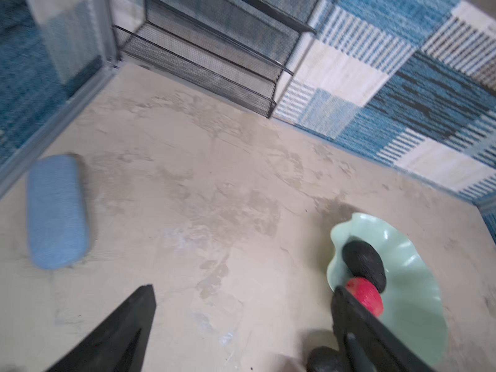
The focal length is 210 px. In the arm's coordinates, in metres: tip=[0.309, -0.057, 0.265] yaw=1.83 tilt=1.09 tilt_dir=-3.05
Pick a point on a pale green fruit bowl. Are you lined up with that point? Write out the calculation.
Pale green fruit bowl: pixel (413, 318)
Going straight down, the gripper lands at: (183, 323)
Gap right in the picture ≈ 0.390 m
Gap up in the picture ≈ 0.006 m
Picture right, in the arm's axes = (cos(yaw), sin(yaw)) = (cos(1.83), sin(1.83)) = (-0.256, 0.967)
Picture up, in the arm's axes = (-sin(yaw), cos(yaw)) = (-0.967, -0.256)
Move = gap right × picture right + gap up × picture up = 0.390 × (-0.256, 0.967) + 0.006 × (-0.967, -0.256) = (-0.106, 0.376) m
Goal = tip + move = (0.309, -0.057) + (-0.106, 0.376) = (0.203, 0.319) m
Length of the move = √((-0.106)² + 0.376²) = 0.391 m
Lined up (within 0.02 m)? 0.391 ≥ 0.02, so no
